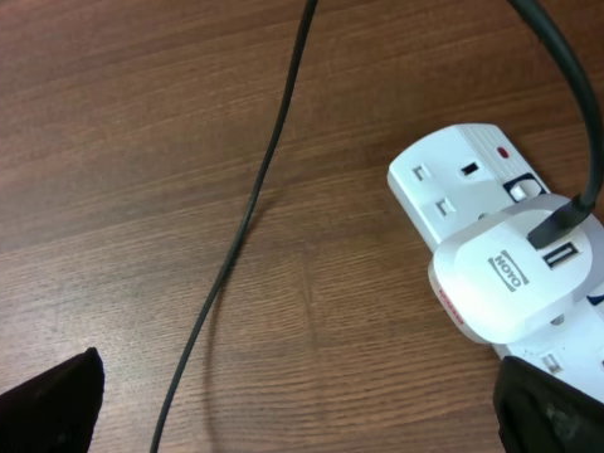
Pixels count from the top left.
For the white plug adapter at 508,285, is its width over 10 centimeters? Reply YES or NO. NO
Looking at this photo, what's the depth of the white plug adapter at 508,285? approximately 16 centimeters
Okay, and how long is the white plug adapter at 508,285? approximately 7 centimeters
